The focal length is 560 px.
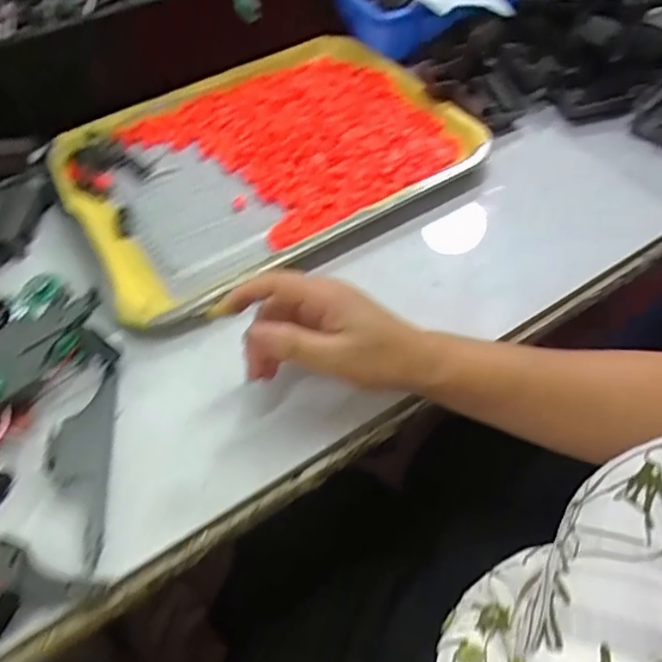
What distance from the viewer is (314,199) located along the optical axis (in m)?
0.472

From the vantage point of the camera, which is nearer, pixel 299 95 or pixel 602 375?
pixel 602 375

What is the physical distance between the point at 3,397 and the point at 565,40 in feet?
1.902

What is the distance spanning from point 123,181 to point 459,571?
51.7 cm

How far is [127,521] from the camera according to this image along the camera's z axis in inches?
13.74

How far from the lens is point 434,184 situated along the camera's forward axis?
47.4cm

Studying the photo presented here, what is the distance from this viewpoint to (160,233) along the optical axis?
476 mm

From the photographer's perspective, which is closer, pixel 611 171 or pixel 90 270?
pixel 90 270

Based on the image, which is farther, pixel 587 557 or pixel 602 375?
pixel 602 375

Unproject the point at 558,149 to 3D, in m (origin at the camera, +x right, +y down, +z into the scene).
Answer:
(0.209, -0.167, 0.520)

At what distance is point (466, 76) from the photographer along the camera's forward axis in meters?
0.539

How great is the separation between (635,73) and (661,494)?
52.1 cm

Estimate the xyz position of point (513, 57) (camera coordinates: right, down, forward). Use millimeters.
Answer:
(181, -272, 560)

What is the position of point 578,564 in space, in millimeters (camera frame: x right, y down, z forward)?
(90, 85, 206)

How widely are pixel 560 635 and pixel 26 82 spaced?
66.4 centimetres

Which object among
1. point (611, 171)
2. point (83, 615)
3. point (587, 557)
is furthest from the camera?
point (611, 171)

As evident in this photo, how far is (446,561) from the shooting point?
0.604m

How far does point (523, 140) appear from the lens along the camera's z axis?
528 mm

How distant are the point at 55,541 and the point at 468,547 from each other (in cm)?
41.6

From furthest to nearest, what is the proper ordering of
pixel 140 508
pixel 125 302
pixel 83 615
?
1. pixel 125 302
2. pixel 140 508
3. pixel 83 615

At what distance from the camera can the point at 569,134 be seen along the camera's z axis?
531 mm

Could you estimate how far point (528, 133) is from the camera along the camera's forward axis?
53.4cm

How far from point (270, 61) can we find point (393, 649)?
65.0 centimetres
